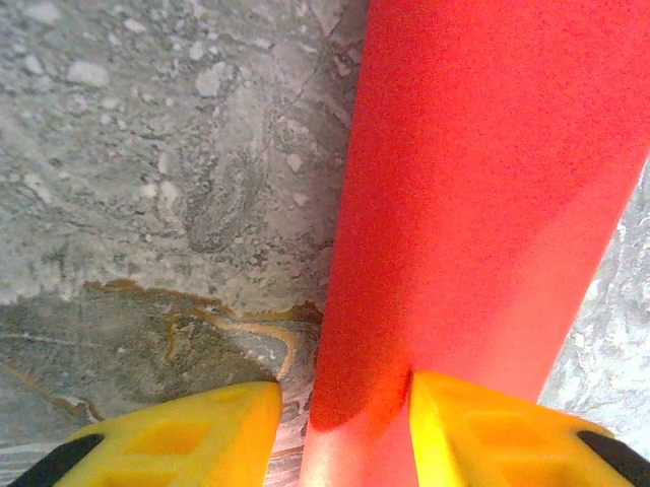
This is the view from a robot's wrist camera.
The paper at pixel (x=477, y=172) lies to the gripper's right.
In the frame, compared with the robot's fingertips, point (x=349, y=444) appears lower.
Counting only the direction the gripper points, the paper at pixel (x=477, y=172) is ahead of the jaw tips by 8 millimetres.
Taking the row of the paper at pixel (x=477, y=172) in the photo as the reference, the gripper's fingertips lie below it.
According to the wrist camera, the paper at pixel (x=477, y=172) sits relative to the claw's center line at 51 millimetres up.
